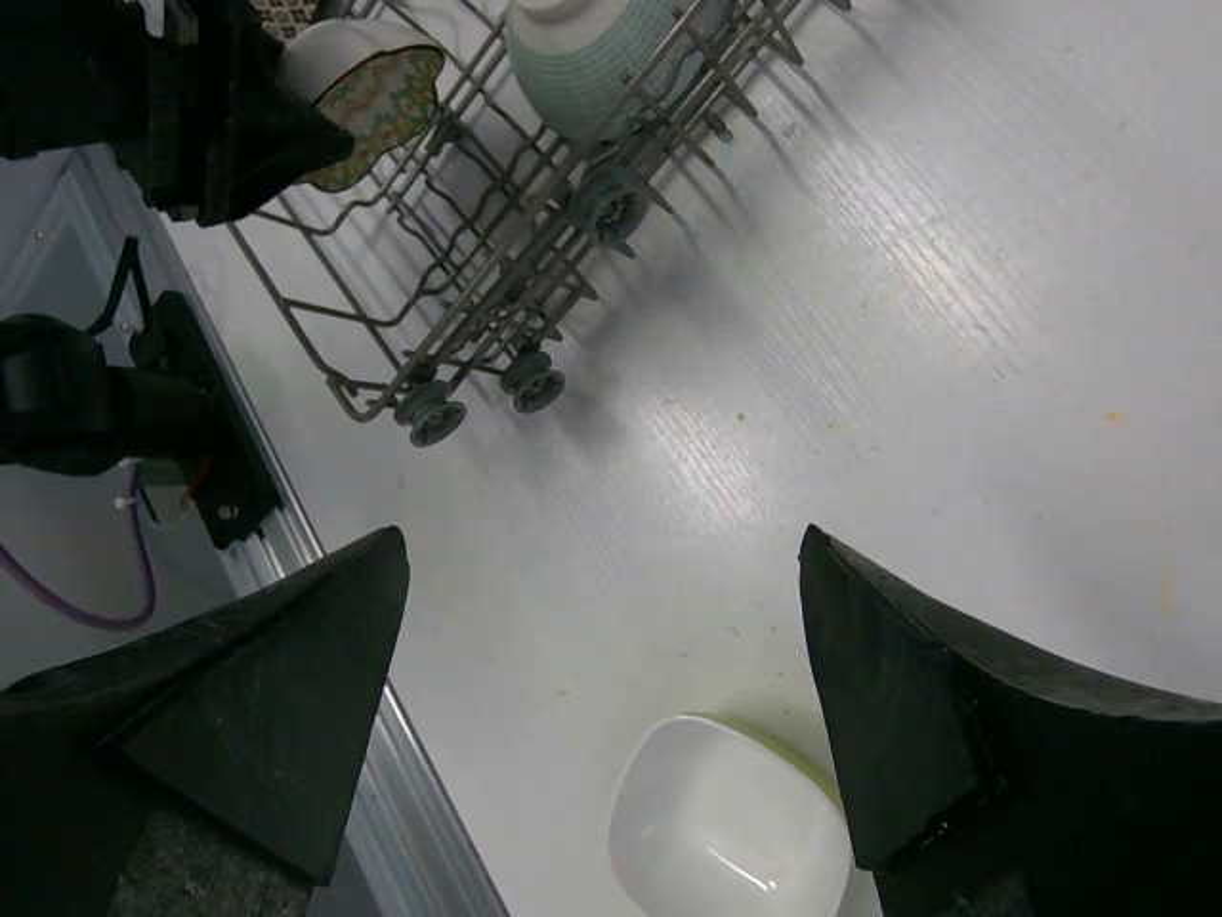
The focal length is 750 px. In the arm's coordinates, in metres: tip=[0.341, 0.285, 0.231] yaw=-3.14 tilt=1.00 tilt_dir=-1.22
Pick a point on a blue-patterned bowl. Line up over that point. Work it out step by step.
Blue-patterned bowl: at (575, 48)
Spot straight below the gripper: (844, 512)
Error right in the image ≈ -0.103 m
Error up in the image ≈ 0.208 m
Image right, in the arm's axes = (cos(yaw), sin(yaw)) = (cos(-3.14), sin(-3.14)) = (-1.000, -0.002)
Image up, in the arm's axes = (-sin(yaw), cos(yaw)) = (0.002, -1.000)
Move = error right · image right + error up · image up = -0.103 · (-1.000, -0.002) + 0.208 · (0.002, -1.000) = (0.103, -0.208) m
New position = tip + move = (0.341, 0.285) + (0.103, -0.208) = (0.444, 0.077) m
Length of the move = √(0.103² + (-0.208)²) = 0.232 m
Lined up to begin with (within 0.02 m)? 0.232 ≥ 0.02, so no
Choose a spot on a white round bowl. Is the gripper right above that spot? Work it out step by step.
White round bowl: at (722, 831)
Spot straight below the gripper: (844, 512)
Error right in the image ≈ -0.058 m
Error up in the image ≈ -0.154 m
Image right, in the arm's axes = (cos(yaw), sin(yaw)) = (cos(-3.14), sin(-3.14)) = (-1.000, -0.002)
Image up, in the arm's axes = (-sin(yaw), cos(yaw)) = (0.002, -1.000)
Move = error right · image right + error up · image up = -0.058 · (-1.000, -0.002) + (-0.154) · (0.002, -1.000) = (0.058, 0.154) m
New position = tip + move = (0.341, 0.285) + (0.058, 0.154) = (0.399, 0.439) m
Length of the move = √(0.058² + 0.154²) = 0.165 m
Lined up (within 0.02 m)? 0.165 ≥ 0.02, so no
